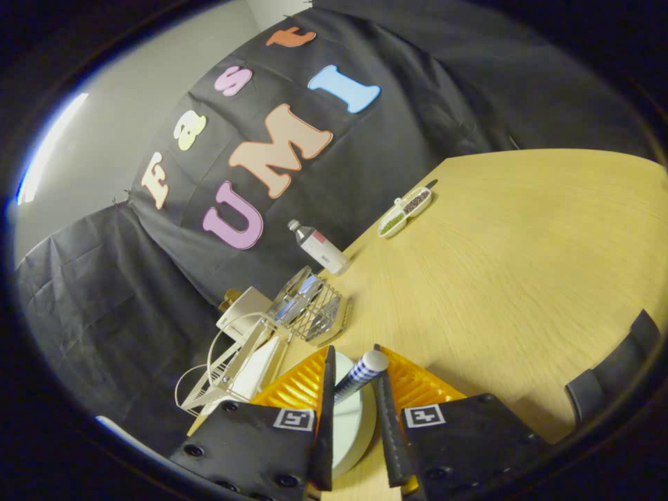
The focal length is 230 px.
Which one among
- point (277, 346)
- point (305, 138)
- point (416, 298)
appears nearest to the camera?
point (416, 298)

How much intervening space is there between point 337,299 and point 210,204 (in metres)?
0.952

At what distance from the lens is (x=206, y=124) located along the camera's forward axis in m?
0.833

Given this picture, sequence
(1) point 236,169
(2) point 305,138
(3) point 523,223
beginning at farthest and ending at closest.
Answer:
(1) point 236,169, (2) point 305,138, (3) point 523,223

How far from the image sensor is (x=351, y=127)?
28.04 inches

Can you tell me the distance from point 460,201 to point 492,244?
165mm

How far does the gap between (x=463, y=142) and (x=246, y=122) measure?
86.1 centimetres

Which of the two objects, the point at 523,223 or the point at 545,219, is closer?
the point at 545,219

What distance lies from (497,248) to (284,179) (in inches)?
33.04

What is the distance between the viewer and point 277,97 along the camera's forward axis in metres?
0.719

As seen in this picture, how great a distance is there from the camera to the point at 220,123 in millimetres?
816

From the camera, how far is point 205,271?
1.110 metres

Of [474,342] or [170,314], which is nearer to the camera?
[474,342]

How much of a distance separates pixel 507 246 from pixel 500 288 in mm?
54

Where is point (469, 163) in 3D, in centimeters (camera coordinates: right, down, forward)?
(30.1, -23.3, 41.8)

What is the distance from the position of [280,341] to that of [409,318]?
0.348 meters

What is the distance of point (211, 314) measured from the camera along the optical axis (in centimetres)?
107.0

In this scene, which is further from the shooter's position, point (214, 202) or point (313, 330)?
point (214, 202)

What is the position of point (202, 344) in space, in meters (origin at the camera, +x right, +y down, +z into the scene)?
(-0.689, 0.538, 0.935)

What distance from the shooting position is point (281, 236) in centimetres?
97.1

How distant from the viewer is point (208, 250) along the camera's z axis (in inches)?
42.41

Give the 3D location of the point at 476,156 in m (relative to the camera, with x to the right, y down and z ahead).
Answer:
(0.327, -0.262, 0.417)

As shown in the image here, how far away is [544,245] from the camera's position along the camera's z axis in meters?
0.124
